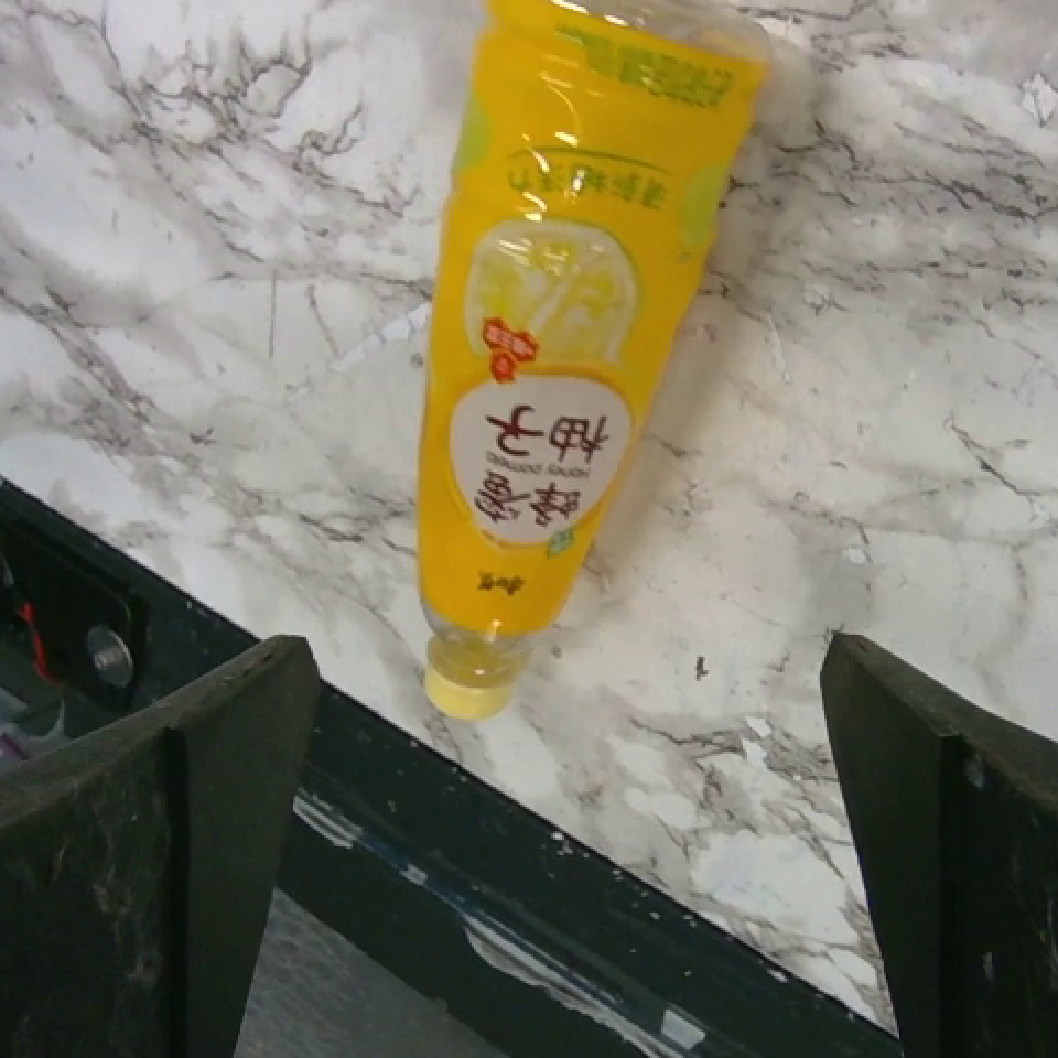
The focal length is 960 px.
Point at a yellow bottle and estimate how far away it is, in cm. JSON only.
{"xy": [616, 82], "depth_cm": 19.6}
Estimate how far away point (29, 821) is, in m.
0.079
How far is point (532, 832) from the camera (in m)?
0.367
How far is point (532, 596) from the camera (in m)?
0.280
